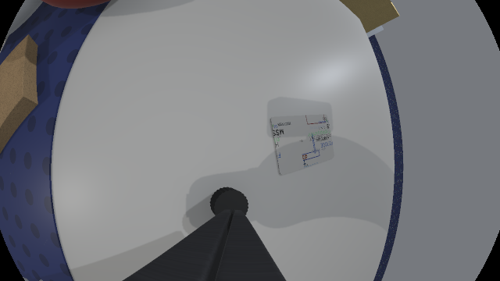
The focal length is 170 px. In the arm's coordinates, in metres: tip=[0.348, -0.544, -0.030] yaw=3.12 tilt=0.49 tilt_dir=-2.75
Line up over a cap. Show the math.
Cap: at (228, 200)
Where the gripper would land: (230, 212)
Gap right in the image ≈ -0.001 m
Gap up in the image ≈ 0.009 m
Image right, in the arm's axes = (cos(yaw), sin(yaw)) = (cos(3.12), sin(3.12)) = (-1.000, 0.022)
Image up, in the arm's axes = (-sin(yaw), cos(yaw)) = (-0.022, -1.000)
Move = gap right × image right + gap up × image up = -0.001 × (-1.000, 0.022) + 0.009 × (-0.022, -1.000) = (0.001, -0.009) m
Goal = tip + move = (0.348, -0.544) + (0.001, -0.009) = (0.349, -0.553) m
Length of the move = √(0.001² + (-0.009)²) = 0.009 m
Lined up before the move (within 0.02 m)? 0.009 < 0.02, so yes
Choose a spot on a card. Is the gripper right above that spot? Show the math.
Card: at (301, 141)
Where the gripper would land: (230, 212)
Gap right in the image ≈ 0.081 m
Gap up in the image ≈ 0.056 m
Image right, in the arm's axes = (cos(yaw), sin(yaw)) = (cos(3.12), sin(3.12)) = (-1.000, 0.022)
Image up, in the arm's axes = (-sin(yaw), cos(yaw)) = (-0.022, -1.000)
Move = gap right × image right + gap up × image up = 0.081 × (-1.000, 0.022) + 0.056 × (-0.022, -1.000) = (-0.082, -0.054) m
Goal = tip + move = (0.348, -0.544) + (-0.082, -0.054) = (0.266, -0.598) m
Length of the move = √((-0.082)² + (-0.054)²) = 0.098 m
Lined up (within 0.02 m)? 0.098 ≥ 0.02, so no
